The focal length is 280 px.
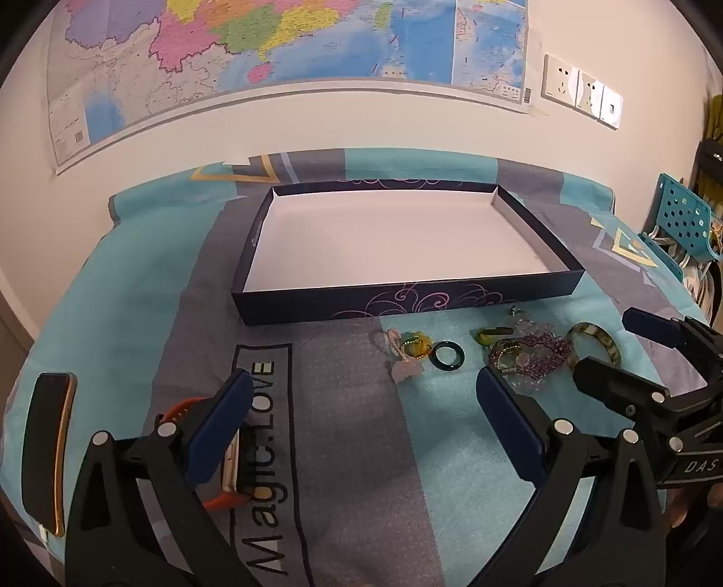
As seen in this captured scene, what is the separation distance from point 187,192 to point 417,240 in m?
0.36

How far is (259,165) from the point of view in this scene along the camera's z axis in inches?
14.00

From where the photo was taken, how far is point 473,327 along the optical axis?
192 millimetres

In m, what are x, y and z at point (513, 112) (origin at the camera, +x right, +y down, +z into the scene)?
(0.250, -0.299, 0.343)

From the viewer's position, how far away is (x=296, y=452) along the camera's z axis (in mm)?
127

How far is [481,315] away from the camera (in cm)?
20.1

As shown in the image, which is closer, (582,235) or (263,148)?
(582,235)

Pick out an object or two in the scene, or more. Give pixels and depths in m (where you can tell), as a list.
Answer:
- dark blue box lid (407, 300): 0.190 m
- dark green ring (448, 356)
- yellow-and-pink charm (409, 350): 0.169 m
- phone (48, 452)
- green-brown bangle (599, 336)
- map (271, 45)

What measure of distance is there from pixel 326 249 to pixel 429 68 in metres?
0.31

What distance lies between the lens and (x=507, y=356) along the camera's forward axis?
166 mm

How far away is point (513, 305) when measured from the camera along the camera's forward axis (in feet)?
0.68

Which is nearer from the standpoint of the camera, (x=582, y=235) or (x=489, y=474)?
(x=489, y=474)

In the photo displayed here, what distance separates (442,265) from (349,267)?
0.271 feet

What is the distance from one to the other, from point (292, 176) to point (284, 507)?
39.4 centimetres

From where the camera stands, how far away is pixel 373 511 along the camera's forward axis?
10.5 centimetres

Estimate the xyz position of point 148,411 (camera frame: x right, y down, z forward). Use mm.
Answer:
(-143, 80, 130)

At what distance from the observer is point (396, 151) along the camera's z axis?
0.38 meters

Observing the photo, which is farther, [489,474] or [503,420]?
[489,474]
